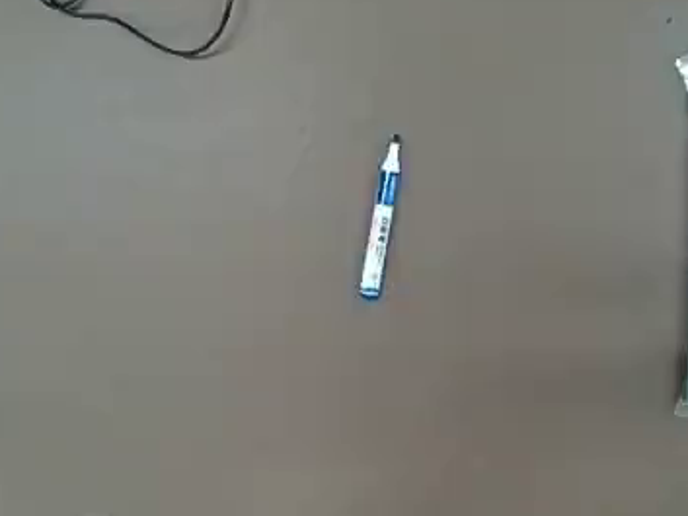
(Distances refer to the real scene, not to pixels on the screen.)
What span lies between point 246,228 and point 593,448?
1.161ft

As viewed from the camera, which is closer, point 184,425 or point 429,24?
point 429,24

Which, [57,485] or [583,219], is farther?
[57,485]

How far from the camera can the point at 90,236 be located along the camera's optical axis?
2.141 ft

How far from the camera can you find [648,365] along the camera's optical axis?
63.1 centimetres

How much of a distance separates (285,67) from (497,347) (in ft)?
0.962

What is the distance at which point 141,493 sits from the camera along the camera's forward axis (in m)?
0.671

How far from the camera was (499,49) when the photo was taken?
0.615 metres

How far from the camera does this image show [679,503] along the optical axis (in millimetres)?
639

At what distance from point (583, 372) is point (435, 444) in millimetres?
142

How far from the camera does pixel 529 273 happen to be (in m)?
0.631

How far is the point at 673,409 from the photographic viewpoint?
632 millimetres

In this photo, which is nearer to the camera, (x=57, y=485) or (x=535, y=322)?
(x=535, y=322)

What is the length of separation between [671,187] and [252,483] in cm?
43.9

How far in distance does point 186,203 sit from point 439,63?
0.240 meters

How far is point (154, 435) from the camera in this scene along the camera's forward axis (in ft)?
2.182

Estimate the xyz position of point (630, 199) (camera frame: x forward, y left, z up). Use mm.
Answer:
(619, -238, 48)

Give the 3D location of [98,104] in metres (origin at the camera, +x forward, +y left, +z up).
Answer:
(0.642, 0.203, 0.127)

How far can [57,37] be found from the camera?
0.639 m

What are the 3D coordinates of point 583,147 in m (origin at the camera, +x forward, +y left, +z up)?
(0.618, -0.198, 0.091)

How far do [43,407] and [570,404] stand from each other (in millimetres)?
459
